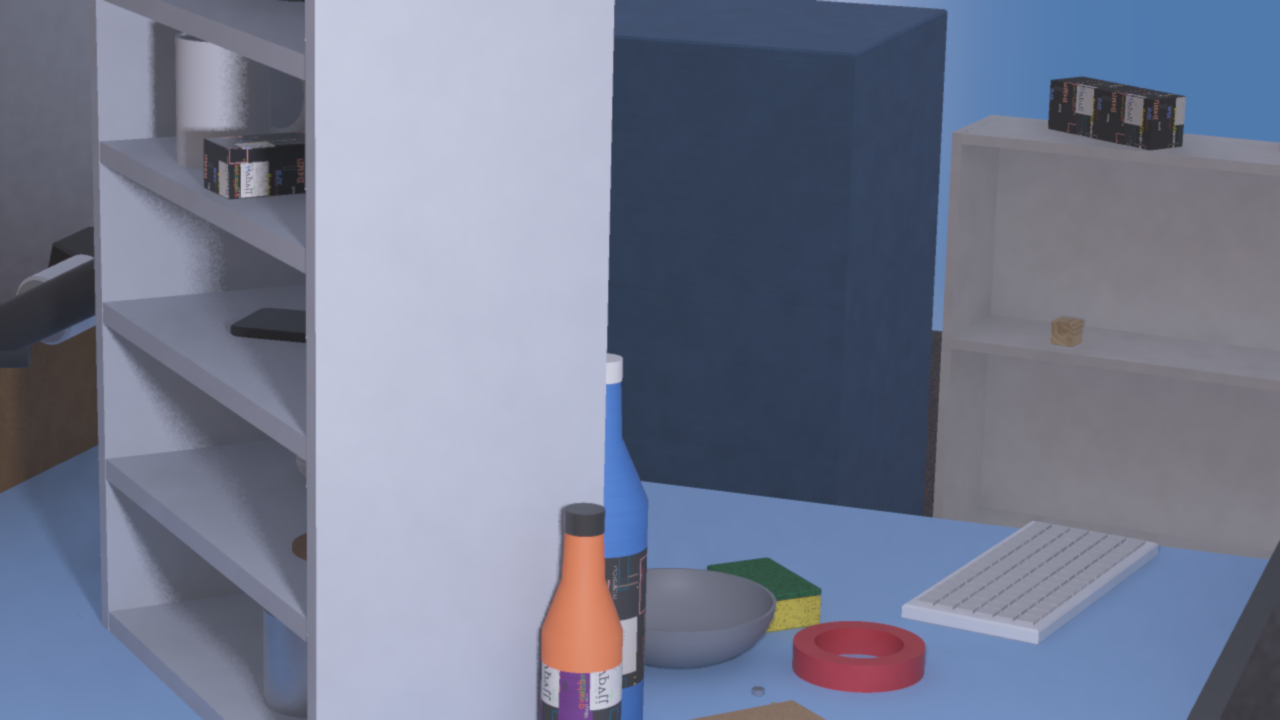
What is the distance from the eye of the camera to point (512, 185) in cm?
216.5

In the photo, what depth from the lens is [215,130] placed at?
2.388 meters

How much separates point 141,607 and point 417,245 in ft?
2.060

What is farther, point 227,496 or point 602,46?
point 227,496

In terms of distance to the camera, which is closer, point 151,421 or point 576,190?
point 576,190

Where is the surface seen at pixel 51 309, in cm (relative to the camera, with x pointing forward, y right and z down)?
(277.0, -53.8, -4.6)

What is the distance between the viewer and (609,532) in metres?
2.355

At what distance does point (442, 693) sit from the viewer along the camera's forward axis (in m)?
2.234

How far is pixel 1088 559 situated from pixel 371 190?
3.208 ft

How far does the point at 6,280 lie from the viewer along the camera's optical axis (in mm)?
6592

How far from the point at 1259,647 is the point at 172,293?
3.183ft

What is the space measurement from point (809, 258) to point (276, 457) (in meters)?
2.380

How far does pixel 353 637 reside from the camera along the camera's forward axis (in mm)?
2188

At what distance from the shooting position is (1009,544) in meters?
2.858

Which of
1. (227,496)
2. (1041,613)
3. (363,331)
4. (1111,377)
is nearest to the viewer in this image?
(363,331)

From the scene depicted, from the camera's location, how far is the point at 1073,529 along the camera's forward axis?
2.909 m

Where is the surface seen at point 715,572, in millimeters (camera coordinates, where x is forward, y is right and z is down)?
(2651, 66, 186)
